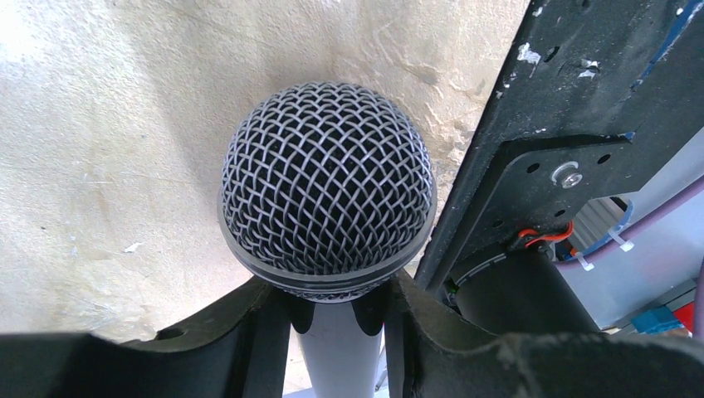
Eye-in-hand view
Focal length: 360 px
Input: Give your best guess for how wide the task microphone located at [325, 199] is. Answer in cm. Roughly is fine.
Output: 6 cm
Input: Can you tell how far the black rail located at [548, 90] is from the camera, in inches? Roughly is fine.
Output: 5 in
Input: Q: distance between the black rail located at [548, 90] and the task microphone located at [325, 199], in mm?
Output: 105 mm
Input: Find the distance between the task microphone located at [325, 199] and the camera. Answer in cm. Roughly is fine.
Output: 8 cm
